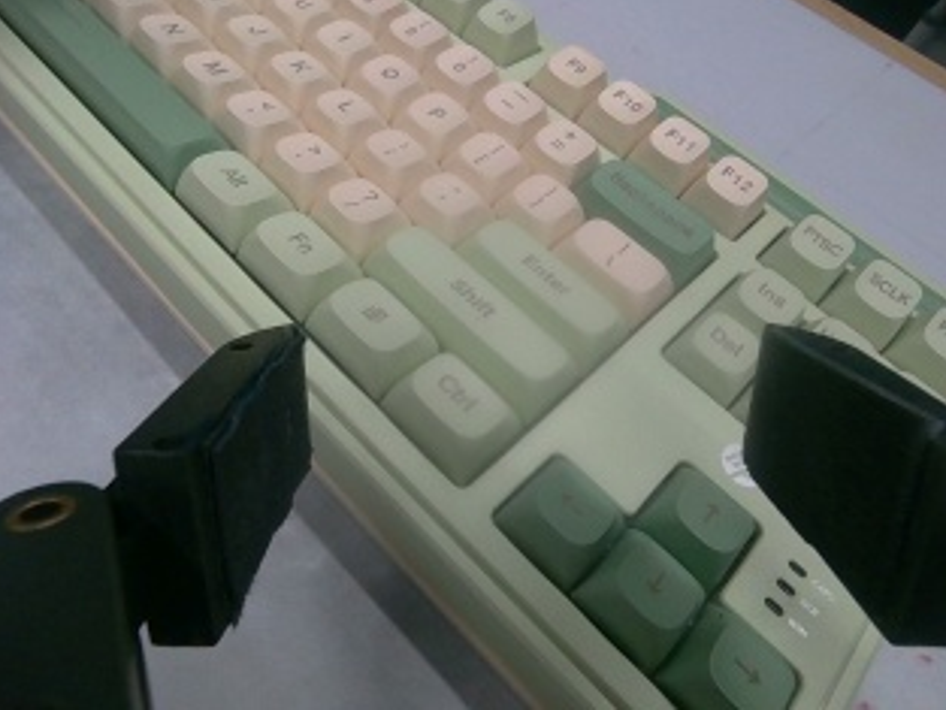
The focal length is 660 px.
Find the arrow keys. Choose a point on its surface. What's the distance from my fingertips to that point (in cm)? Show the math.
Where the fingertips would meet: at (527, 385), depth ≈ 11.2 cm
Arrow keys: at (639, 548), depth ≈ 11.5 cm
Forward = object depth - fingertip depth = 11.5 - 11.2 = 0.3 cm
Right of the fingertips ≈ 2.0 cm
Down from the fingertips ≈ 2.9 cm
Total distance = sqrt(forward^2 + right^2 + down^2) = sqrt(0.3^2 + 2.0^2 + 2.9^2) = 3.5 cm
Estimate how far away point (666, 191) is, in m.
0.168
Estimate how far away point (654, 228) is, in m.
0.160
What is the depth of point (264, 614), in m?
0.121
